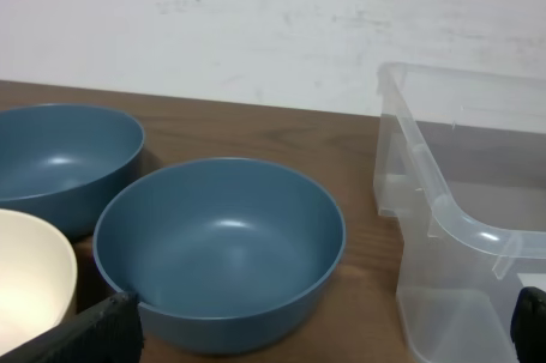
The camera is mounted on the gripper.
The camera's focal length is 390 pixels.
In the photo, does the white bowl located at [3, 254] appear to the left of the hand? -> Yes
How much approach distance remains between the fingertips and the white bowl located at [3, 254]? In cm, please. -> Around 13.5 cm
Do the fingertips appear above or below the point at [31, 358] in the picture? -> Above
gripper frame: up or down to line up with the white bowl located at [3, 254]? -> Down
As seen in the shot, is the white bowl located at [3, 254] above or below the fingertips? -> Above
